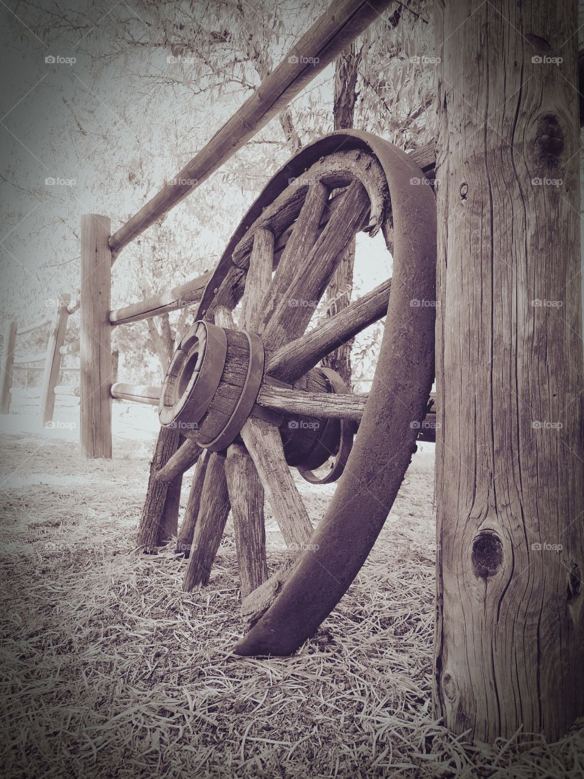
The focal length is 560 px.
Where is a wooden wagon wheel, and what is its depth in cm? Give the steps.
Pixel: (280, 372)
Edge pixels: (241, 652), (347, 134)
Apparent span = sqrt((347 - 241)**2 + (652 - 134)**2) = 529 px
True span ~ 84.9 cm
Depth = focal length * true span / apparent span = 560 * 84.9 / 529 = 89.9 cm
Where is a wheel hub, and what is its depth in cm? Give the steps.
Pixel: (232, 395)
Edge pixels: (171, 360), (336, 452)
Apparent span = sqrt((336 - 171)**2 + (452 - 360)**2) = 189 px
True span ~ 29.3 cm
Depth = focal length * true span / apparent span = 560 * 29.3 / 189 = 86.8 cm
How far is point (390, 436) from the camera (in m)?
0.644
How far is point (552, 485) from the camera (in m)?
0.579
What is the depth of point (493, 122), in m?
0.609
